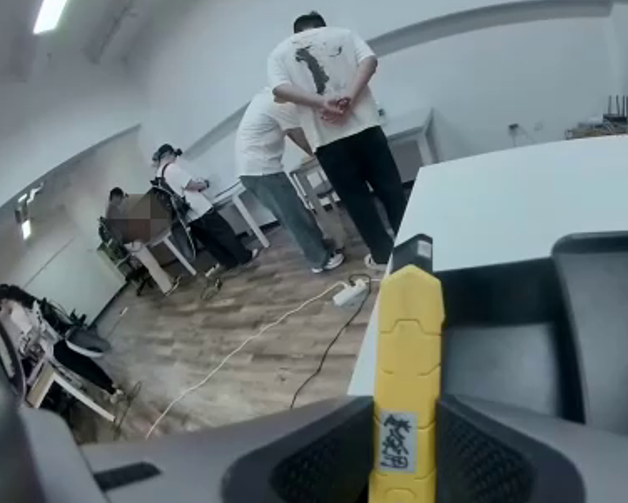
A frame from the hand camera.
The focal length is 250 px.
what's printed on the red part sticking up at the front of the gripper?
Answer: it's yellow, not red, with a black and white tag on it
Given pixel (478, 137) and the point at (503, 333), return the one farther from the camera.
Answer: pixel (478, 137)
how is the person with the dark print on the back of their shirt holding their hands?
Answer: clasped behind their back
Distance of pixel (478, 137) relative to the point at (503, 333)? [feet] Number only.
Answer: 8.1
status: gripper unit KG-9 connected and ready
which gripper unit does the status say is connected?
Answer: the connected gripper unit is KG-9.
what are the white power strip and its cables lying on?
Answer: the wood-look floor
